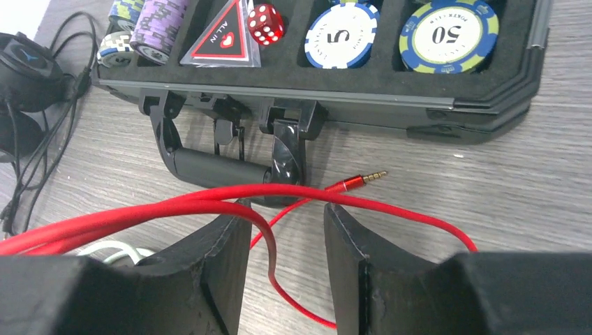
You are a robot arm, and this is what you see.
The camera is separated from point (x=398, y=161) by 17.8cm.
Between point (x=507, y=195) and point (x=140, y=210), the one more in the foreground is point (x=140, y=210).
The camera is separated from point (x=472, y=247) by 14.8cm.
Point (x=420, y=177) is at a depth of 17.0cm.
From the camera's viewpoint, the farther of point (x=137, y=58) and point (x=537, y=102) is point (x=137, y=58).
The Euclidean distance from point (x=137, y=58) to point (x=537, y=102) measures 27.8cm.
